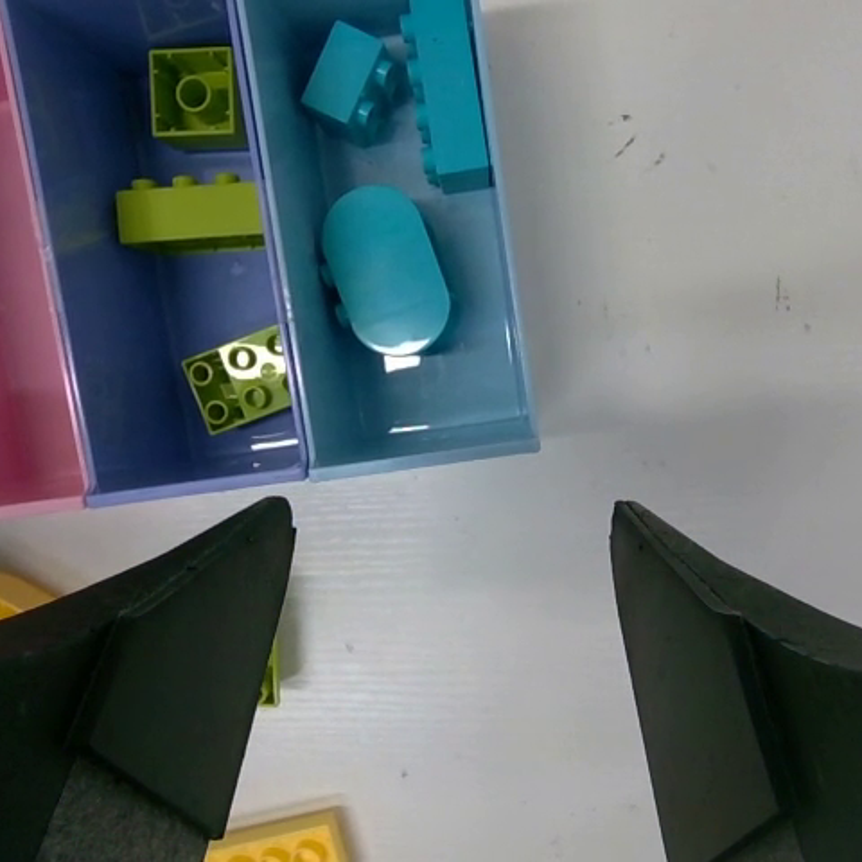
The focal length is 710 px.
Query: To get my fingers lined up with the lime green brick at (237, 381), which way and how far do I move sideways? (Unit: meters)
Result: Lining my fingers up with the lime green brick at (237, 381) takes a sideways move of 0.087 meters left.
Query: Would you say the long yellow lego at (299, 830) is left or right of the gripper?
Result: To grasp the long yellow lego at (299, 830), the jaws have to slide left.
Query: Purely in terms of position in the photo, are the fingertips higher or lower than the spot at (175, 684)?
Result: The fingertips are higher in the photo.
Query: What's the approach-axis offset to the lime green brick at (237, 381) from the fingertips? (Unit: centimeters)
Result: Counting only the direction the gripper points, the lime green brick at (237, 381) is ahead of the jaw tips by 10.7 centimeters.
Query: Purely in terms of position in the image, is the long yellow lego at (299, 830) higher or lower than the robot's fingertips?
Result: The long yellow lego at (299, 830) is lower in the image.
